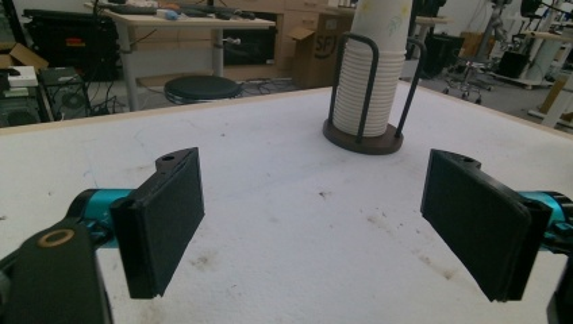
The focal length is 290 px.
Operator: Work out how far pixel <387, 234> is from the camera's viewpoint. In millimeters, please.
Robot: 242 millimeters.
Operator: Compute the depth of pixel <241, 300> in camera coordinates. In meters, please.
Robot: 0.178 meters.
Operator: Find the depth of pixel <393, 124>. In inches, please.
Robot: 18.3 inches.
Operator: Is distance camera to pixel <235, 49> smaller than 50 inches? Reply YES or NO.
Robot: NO.
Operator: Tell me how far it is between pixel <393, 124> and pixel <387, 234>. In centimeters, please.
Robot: 26.6 centimeters.
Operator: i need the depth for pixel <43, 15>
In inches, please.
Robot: 74.5 inches.
